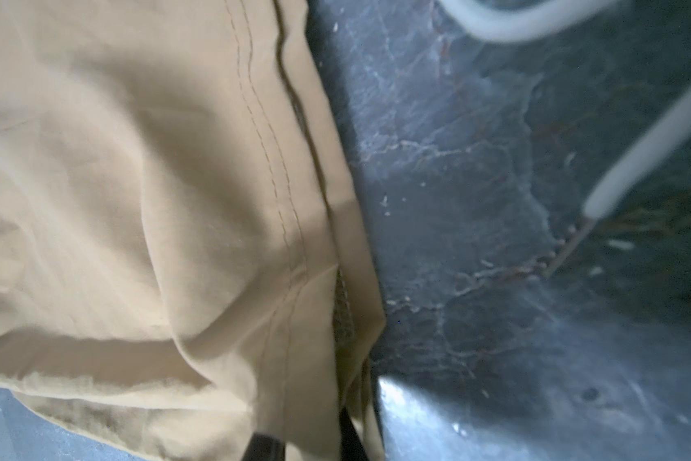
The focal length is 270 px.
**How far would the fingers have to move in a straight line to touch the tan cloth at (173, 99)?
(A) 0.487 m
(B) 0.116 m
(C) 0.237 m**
B

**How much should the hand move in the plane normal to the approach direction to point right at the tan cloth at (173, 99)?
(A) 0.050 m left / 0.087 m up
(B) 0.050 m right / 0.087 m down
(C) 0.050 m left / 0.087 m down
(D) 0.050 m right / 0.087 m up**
A

